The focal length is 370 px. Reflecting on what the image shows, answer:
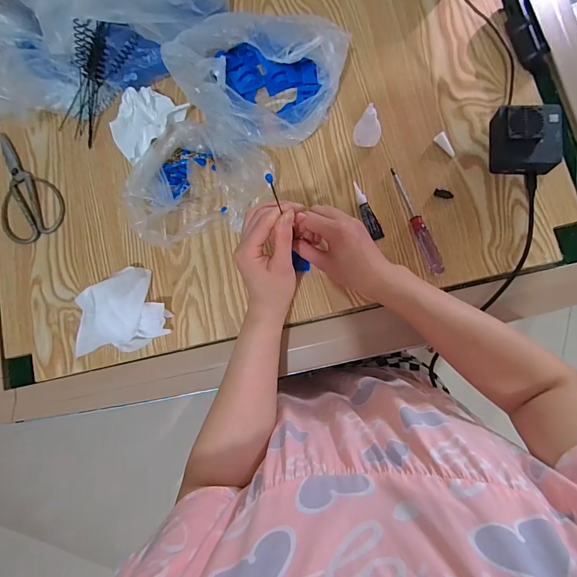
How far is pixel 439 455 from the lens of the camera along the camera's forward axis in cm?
29.8

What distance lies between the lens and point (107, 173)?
545mm

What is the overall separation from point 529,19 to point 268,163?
0.386 meters

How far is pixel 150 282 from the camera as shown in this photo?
0.508 metres

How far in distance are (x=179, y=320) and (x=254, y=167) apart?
22.8cm

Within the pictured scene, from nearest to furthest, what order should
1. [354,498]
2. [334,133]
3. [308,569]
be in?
[308,569]
[354,498]
[334,133]

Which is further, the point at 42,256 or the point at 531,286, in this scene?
the point at 42,256

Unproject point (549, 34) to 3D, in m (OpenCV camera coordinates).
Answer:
(0.355, -0.346, 0.500)

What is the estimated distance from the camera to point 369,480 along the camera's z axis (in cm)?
29.6

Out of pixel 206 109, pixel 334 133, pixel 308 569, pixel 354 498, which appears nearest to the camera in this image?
pixel 308 569

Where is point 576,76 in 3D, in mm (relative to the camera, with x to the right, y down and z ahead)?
(386, -284, 493)

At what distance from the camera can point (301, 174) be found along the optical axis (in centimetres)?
51.3

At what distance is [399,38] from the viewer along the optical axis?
0.523 metres

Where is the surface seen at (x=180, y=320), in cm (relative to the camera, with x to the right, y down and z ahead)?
(-14.8, 4.3, 50.0)

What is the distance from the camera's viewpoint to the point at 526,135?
0.440 metres

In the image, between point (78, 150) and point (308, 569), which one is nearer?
point (308, 569)

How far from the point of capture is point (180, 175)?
0.524 m

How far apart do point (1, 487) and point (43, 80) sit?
143.2 centimetres

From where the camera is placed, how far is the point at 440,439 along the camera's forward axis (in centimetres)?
31.8

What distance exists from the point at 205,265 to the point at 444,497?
14.98 inches

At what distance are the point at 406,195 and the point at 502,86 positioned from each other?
19.7 centimetres

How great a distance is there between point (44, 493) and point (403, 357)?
1.439 m

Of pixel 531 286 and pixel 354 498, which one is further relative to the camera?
pixel 531 286
